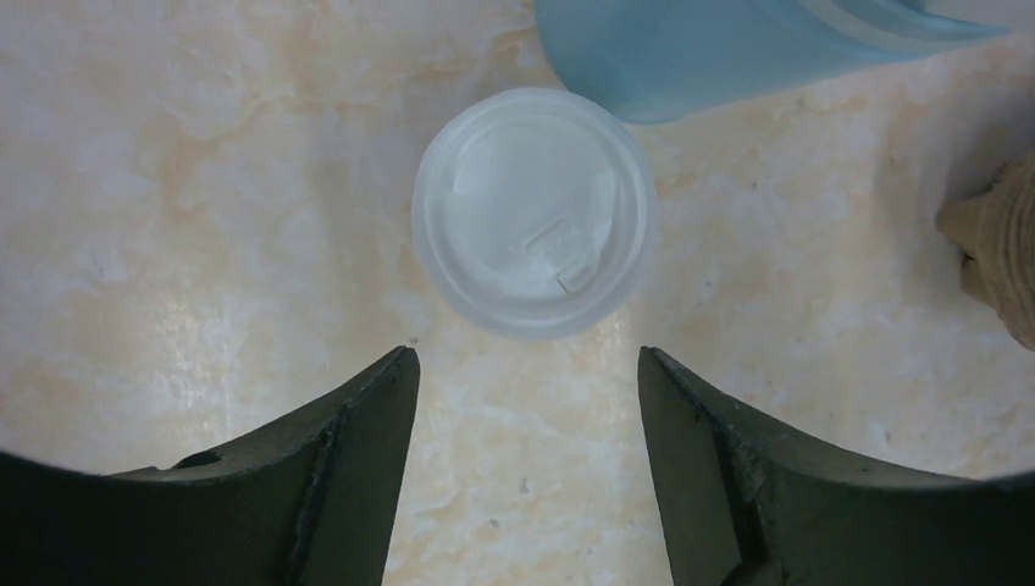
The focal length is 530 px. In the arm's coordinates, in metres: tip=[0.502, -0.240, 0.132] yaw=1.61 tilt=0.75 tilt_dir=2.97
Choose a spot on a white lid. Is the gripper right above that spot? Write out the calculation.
White lid: pixel (533, 194)
Spot straight below the gripper: (496, 320)
Offset right in the image ≈ 0.015 m
Offset up in the image ≈ 0.049 m
Image right, in the arm's axes = (cos(yaw), sin(yaw)) = (cos(1.61), sin(1.61)) = (-0.039, 0.999)
Image up, in the arm's axes = (-sin(yaw), cos(yaw)) = (-0.999, -0.039)
Move = offset right × image right + offset up × image up = 0.015 × (-0.039, 0.999) + 0.049 × (-0.999, -0.039) = (-0.050, 0.013) m
Goal = tip + move = (0.502, -0.240) + (-0.050, 0.013) = (0.452, -0.227) m
Distance to move = √((-0.050)² + 0.013²) = 0.052 m
Lined up (within 0.02 m)? 0.052 ≥ 0.02, so no
